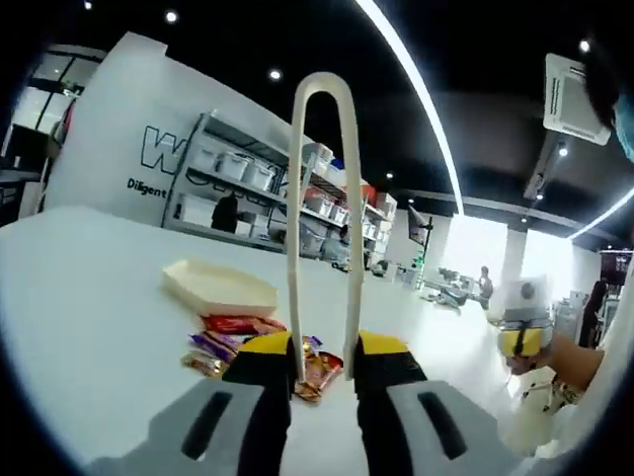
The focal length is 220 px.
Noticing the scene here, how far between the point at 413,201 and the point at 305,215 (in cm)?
354.8

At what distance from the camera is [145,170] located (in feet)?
5.706

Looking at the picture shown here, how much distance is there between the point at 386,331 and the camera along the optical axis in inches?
15.47

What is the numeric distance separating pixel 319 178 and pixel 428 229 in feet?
5.532

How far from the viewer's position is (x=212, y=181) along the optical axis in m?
2.360

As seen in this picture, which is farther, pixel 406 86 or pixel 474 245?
pixel 474 245

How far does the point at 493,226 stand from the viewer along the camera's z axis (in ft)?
12.939

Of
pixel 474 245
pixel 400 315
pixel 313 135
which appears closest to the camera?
pixel 400 315

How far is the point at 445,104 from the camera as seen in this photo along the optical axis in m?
1.980

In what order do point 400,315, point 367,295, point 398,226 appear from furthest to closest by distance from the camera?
point 398,226 > point 367,295 > point 400,315

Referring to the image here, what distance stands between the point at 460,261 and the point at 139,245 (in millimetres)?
5367

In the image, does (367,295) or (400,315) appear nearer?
(400,315)

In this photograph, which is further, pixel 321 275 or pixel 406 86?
pixel 406 86

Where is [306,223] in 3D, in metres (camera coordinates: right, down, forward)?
(-0.171, -0.236, 3.435)

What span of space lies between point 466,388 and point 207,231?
7.290 ft

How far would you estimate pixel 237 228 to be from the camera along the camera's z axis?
8.079ft

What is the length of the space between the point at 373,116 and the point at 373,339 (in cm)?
339.6

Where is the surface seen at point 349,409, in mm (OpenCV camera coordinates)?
(29, 158, 149)

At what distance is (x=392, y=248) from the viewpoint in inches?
207.01

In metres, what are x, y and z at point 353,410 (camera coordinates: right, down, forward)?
(0.033, 0.159, 0.148)

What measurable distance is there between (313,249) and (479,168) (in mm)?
3371

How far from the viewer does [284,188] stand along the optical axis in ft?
10.085

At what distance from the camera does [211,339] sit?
18.0 centimetres
